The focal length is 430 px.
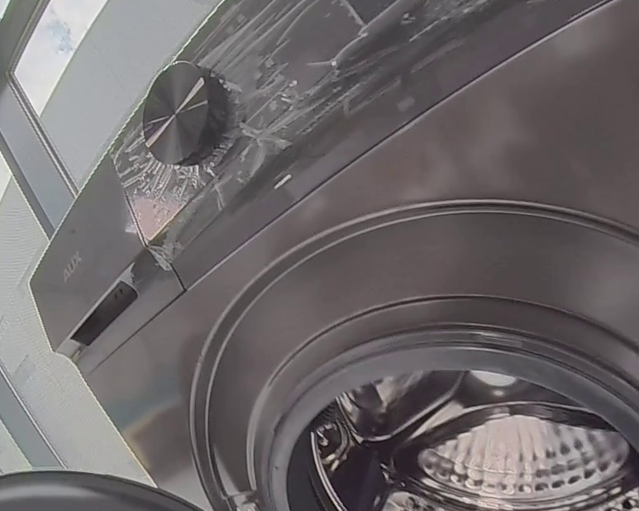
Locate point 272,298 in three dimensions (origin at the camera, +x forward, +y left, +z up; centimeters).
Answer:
(27.4, 3.0, -2.7)

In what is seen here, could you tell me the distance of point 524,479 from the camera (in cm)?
50.9

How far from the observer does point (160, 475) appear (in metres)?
0.386

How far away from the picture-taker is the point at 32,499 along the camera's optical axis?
265mm

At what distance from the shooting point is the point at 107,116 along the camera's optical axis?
52.02 inches

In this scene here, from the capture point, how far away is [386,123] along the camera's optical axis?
0.694 feet

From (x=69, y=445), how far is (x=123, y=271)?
2328mm

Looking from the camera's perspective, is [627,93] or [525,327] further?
[525,327]

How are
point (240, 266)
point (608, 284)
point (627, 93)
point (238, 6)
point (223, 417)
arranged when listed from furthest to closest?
point (223, 417) > point (240, 266) > point (238, 6) > point (608, 284) > point (627, 93)

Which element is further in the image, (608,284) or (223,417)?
(223,417)

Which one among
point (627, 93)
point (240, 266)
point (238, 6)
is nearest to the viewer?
point (627, 93)

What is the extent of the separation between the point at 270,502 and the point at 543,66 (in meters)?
0.354

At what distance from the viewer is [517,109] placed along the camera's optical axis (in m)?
0.186

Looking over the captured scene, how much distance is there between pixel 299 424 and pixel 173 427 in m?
0.140

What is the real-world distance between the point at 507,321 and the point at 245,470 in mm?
251

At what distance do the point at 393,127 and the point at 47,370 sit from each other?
7.382 feet

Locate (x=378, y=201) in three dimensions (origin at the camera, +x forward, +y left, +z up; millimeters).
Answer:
(225, -30, 28)

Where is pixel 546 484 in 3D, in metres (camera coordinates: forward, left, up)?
(0.492, -0.318, -0.289)

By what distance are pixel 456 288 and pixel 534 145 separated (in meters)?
0.081

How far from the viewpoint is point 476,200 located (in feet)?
0.674

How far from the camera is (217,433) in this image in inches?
13.22

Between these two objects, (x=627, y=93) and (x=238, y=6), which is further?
(x=238, y=6)

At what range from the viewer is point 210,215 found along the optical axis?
26.5 centimetres
